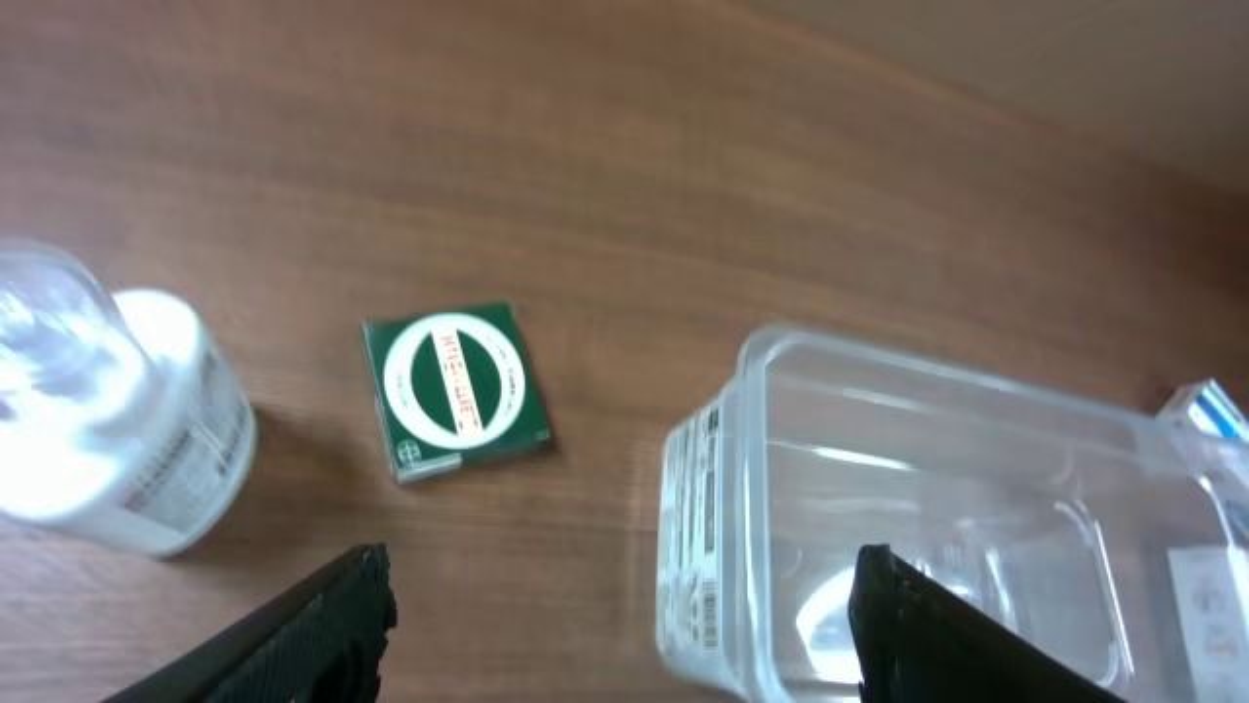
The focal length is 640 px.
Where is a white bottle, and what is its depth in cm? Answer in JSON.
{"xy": [127, 420], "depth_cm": 14.4}
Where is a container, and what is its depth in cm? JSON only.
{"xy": [1050, 500], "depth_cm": 38.5}
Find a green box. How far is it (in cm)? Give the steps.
Position in the image: (461, 416)
Endpoints: (377, 405), (529, 367)
Span in the image = √((529 − 377)² + (405 − 367)²) = 157 px
Actual span ≈ 6.2 cm
Depth = focal length × actual span / span in the image = 640 × 6.2 / 157 = 25.3 cm
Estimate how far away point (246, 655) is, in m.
0.062
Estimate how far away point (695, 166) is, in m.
0.386
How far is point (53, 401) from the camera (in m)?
0.131
